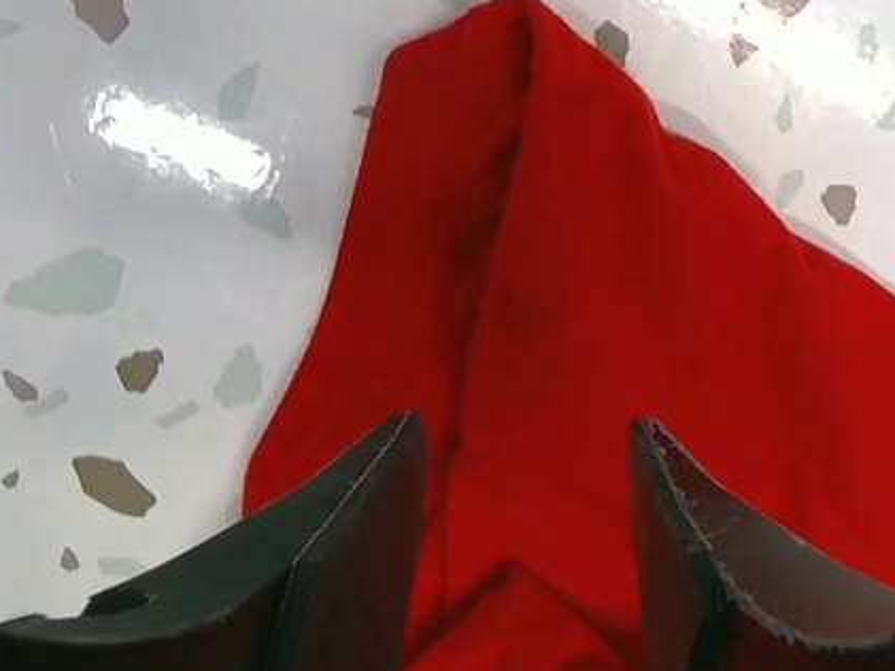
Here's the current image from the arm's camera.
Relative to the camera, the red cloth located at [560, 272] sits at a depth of 18 cm.
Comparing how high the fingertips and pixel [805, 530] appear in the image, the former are higher.
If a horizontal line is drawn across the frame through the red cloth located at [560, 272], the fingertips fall below it.
